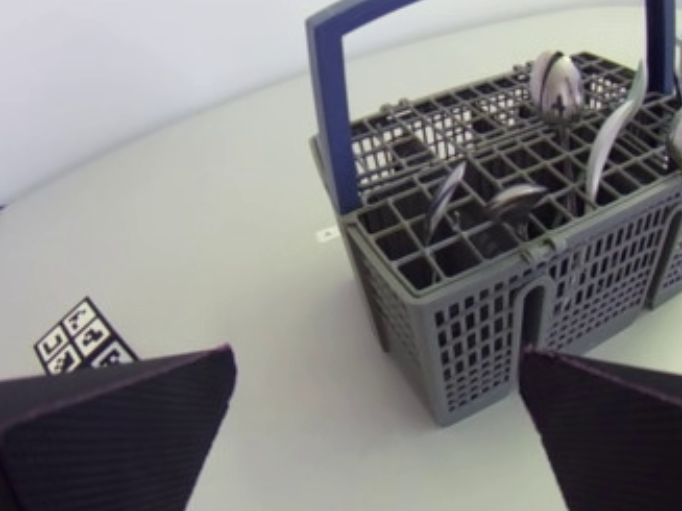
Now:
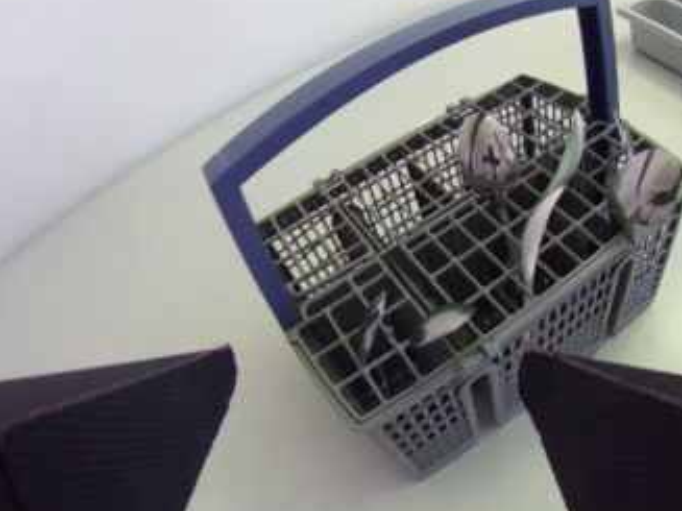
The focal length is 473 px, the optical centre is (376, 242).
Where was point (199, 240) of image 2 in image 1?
[240, 185]
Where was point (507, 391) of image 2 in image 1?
[552, 322]
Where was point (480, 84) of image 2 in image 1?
hidden
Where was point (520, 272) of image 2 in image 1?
[584, 187]
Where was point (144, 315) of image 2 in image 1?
[172, 246]
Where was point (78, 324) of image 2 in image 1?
[99, 249]
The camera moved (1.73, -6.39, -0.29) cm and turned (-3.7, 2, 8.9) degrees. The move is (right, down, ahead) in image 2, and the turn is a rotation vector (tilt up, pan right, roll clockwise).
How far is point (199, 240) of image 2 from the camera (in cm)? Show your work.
Same point in image 1: (240, 185)
Lens distortion: too large to triangulate
Estimated depth ≈ 47.2 cm
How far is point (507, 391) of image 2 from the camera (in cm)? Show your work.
Same point in image 1: (552, 322)
Lens distortion: too large to triangulate
Estimated depth ≈ 23.7 cm
